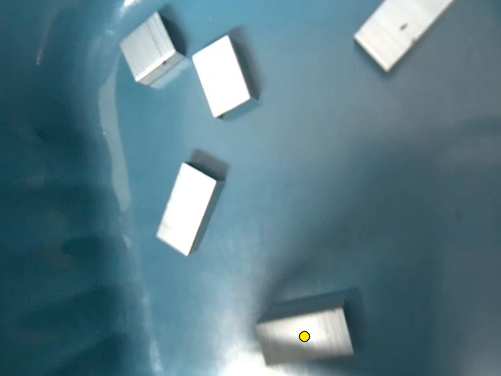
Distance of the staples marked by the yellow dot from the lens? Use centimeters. The z-distance from the camera to the staples marked by the yellow dot is 10.5 cm.
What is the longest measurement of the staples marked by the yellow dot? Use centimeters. Based on the photo, the length of the staples marked by the yellow dot is estimated at 2.7 cm.
